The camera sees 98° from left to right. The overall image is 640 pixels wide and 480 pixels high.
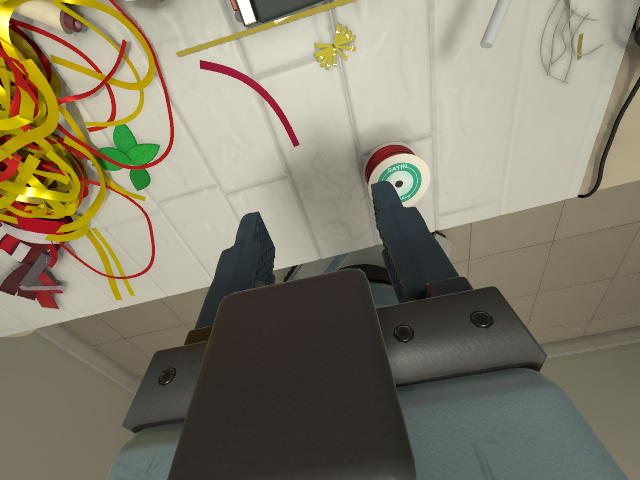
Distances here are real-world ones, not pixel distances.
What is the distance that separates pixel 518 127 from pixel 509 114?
0.02m

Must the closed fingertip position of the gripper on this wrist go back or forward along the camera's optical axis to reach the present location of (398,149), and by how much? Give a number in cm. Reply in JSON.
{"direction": "forward", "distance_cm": 11.9}

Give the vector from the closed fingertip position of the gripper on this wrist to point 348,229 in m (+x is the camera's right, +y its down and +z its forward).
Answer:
(0.036, -0.001, 0.195)

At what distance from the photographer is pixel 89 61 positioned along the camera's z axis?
0.767ft

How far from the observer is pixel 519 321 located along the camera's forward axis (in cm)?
6.2

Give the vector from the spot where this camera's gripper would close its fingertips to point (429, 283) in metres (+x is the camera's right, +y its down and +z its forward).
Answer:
(0.034, 0.025, -0.072)

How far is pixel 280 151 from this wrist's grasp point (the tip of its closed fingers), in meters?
0.16

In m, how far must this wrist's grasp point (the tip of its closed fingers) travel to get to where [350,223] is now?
0.19

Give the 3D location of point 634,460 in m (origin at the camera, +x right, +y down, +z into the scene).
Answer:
(1.611, 1.129, 1.436)

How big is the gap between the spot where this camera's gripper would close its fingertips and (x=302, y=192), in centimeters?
16.7

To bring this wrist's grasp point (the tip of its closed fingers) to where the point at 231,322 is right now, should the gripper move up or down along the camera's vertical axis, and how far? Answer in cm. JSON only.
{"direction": "down", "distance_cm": 2.8}

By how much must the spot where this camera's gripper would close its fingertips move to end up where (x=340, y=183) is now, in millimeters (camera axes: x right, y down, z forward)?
(23, -51, 156)

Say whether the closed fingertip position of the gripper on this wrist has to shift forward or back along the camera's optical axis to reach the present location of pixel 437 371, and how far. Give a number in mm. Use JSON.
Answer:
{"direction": "back", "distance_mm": 100}

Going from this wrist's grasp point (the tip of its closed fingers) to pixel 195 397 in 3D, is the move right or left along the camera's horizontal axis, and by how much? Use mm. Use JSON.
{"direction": "left", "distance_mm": 19}

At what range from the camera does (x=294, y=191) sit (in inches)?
12.54

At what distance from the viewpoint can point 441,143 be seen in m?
0.29

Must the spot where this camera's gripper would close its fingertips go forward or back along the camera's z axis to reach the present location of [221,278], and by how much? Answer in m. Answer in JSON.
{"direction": "back", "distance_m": 0.044}

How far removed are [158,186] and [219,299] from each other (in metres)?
0.26

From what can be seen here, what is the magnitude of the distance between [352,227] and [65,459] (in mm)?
2092

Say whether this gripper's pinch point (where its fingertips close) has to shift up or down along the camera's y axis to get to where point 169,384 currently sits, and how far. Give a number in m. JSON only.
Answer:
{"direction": "down", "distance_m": 0.048}
